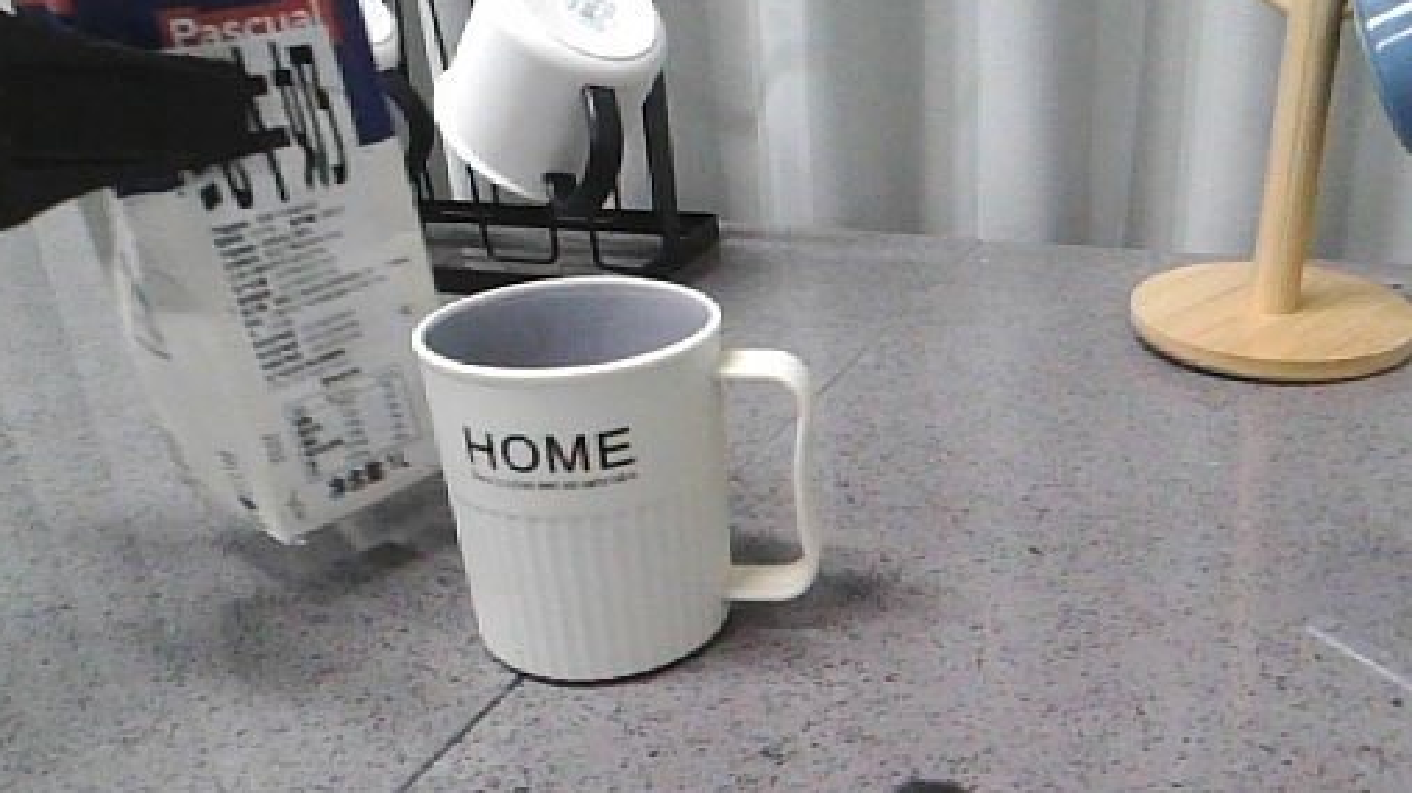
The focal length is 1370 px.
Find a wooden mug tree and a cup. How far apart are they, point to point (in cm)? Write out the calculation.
Wooden mug tree: pixel (1279, 315), depth ≈ 62.2 cm
Cup: pixel (575, 385), depth ≈ 34.4 cm
Offset across the image ≈ 26.5 cm
Depth offset = 62.2 - 34.4 = 27.8 cm
Total distance = √(offset across the image² + depth offset²) = √(26.5² + 27.8²) = 38.4 cm
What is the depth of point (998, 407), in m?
0.57
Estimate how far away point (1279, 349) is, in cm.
58.8
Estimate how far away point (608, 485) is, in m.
0.36
